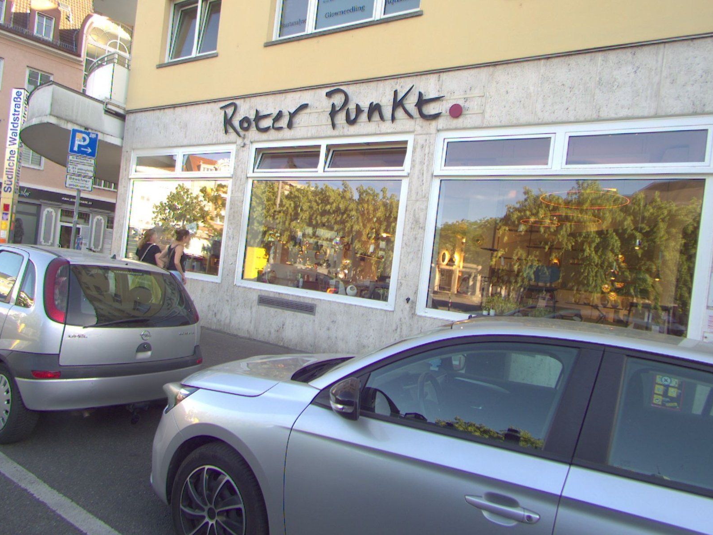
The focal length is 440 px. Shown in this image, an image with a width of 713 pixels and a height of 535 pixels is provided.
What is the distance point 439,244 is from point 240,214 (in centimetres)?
385

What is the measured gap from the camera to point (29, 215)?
912 inches

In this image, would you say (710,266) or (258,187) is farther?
(258,187)

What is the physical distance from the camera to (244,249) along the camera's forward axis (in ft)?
26.7

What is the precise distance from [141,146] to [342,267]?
1341 centimetres

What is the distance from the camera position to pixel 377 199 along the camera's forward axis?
11750mm

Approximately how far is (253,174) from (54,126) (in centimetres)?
459

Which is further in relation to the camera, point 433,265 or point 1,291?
point 433,265

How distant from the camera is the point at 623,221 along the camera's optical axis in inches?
491

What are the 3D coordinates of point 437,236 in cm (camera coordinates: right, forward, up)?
(121, 666, 45)

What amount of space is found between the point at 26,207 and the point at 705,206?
92.6 feet

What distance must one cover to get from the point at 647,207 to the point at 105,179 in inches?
674

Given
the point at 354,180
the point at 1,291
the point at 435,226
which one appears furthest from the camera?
the point at 354,180

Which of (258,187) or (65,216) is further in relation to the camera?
(65,216)

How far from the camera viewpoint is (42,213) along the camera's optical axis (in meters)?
23.3

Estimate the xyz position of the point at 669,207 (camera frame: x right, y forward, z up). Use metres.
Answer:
(6.46, 9.42, 1.20)

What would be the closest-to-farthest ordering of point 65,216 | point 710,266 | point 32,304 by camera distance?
point 32,304
point 710,266
point 65,216

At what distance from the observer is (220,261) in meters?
9.47

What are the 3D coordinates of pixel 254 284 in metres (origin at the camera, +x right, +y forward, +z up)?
(-1.88, 7.99, -0.30)

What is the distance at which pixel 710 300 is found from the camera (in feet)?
16.1

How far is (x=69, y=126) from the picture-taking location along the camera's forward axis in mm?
9157

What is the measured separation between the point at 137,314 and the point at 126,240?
284 inches

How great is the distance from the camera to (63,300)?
3.16 m
